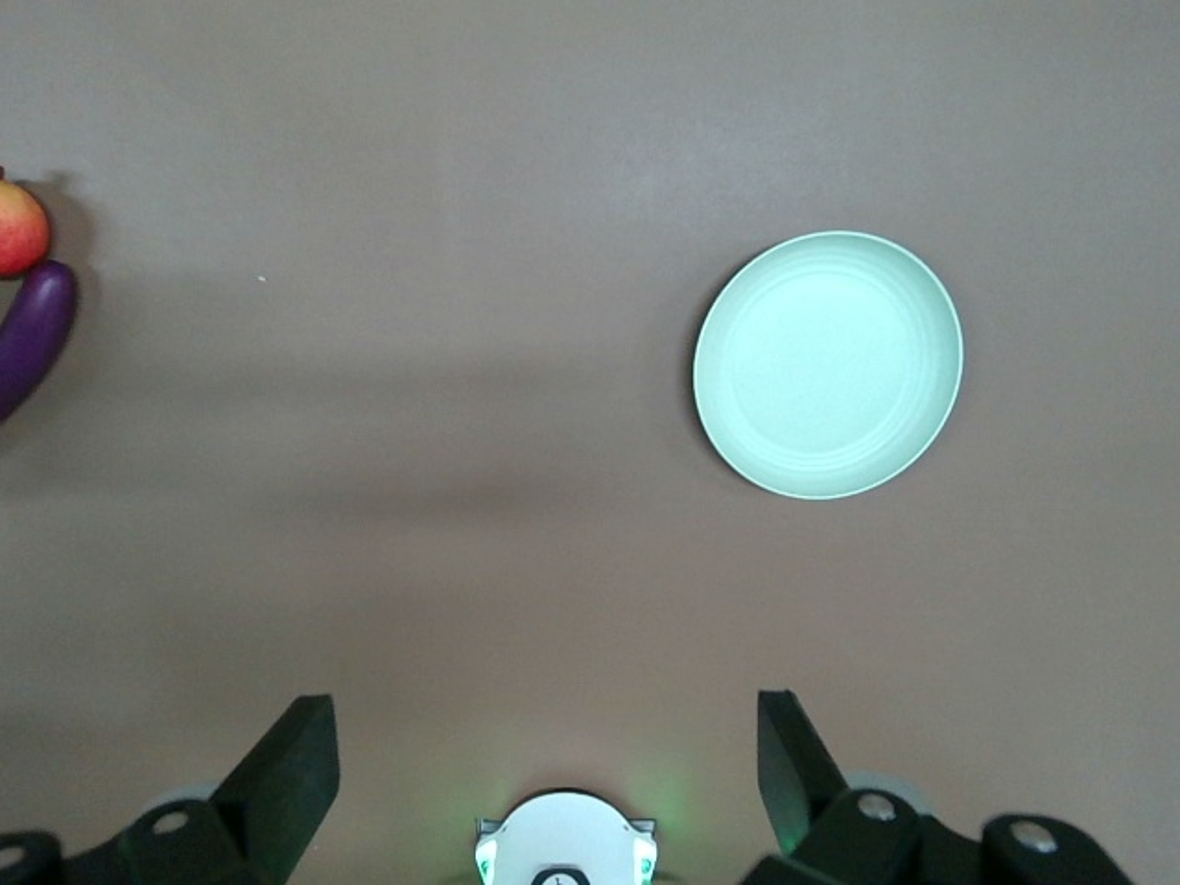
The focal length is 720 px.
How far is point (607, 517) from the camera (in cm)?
65.0
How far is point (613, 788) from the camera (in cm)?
72.7
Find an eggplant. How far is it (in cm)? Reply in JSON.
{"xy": [39, 321], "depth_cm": 56.9}
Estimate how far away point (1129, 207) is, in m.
0.575
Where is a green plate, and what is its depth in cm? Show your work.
Location: (830, 349)
Endpoints: (698, 408), (958, 322)
Apparent size = √((958 − 698)² + (408 − 322)²) = 274 px
True size ≈ 22.6 cm
Distance from the camera = focal length × true size ÷ apparent size = 720 × 22.6 ÷ 274 = 59.4 cm
